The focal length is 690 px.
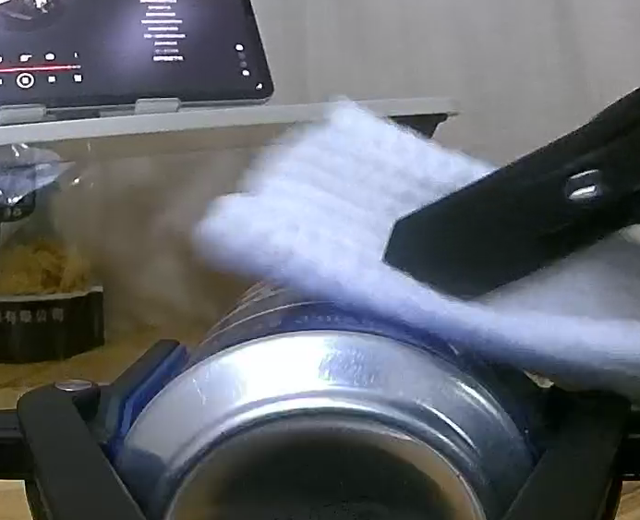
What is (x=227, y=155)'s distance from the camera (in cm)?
76.1

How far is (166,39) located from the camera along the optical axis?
17.14 inches

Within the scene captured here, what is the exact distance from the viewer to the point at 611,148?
9.7 centimetres

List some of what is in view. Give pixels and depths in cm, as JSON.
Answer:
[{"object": "folded white waffle-textured cloth", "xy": [370, 225], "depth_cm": 13.6}, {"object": "silver-and-blue metal drink can", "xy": [314, 393], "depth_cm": 9.4}]

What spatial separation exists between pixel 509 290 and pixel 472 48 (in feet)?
2.475

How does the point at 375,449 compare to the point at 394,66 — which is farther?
the point at 394,66

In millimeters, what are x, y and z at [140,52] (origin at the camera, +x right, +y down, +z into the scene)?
(-117, -133, 424)

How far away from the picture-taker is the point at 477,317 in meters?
0.120

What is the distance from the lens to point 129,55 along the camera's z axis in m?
0.420

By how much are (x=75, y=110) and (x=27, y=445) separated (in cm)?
34.7

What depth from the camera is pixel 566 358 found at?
0.112m

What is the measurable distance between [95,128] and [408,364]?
0.322 metres

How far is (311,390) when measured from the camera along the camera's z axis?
9.4 centimetres

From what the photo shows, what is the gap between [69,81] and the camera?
1.301 feet

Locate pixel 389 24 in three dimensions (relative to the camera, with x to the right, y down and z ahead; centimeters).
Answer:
(8.2, -27.6, 77.9)

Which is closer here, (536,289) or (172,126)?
(536,289)

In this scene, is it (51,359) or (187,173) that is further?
(187,173)
